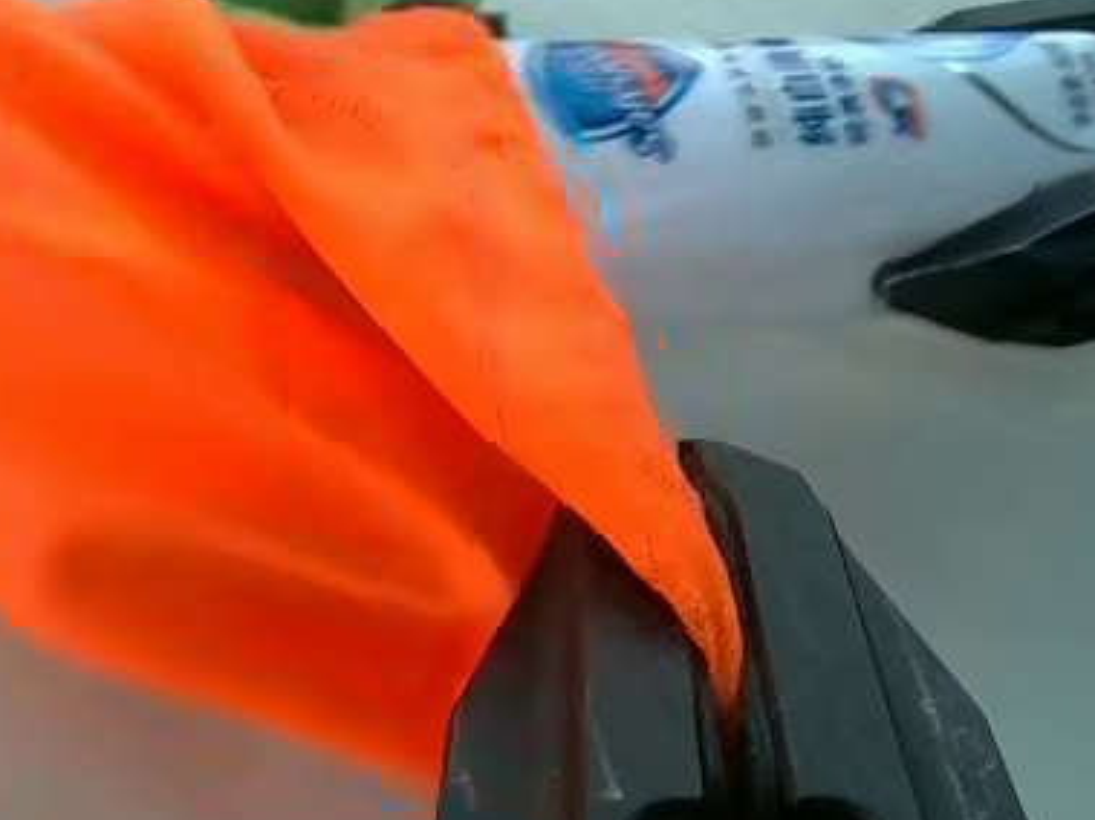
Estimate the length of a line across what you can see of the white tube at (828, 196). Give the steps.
Real size ≈ 3.7 cm
Opposite edges: (826, 42), (831, 316)
Size in the image = √((831 − 826)² + (316 − 42)²) = 274 px
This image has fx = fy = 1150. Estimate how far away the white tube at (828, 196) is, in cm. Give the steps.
Depth = focal length × real size / size in the image = 1150 × 3.7 / 274 = 15.5 cm
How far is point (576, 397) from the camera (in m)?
0.082
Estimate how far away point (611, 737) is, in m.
0.063
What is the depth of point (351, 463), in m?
0.103
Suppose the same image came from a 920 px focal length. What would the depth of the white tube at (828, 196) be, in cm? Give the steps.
Depth = focal length × real size / size in the image = 920 × 3.7 / 274 = 12.4 cm
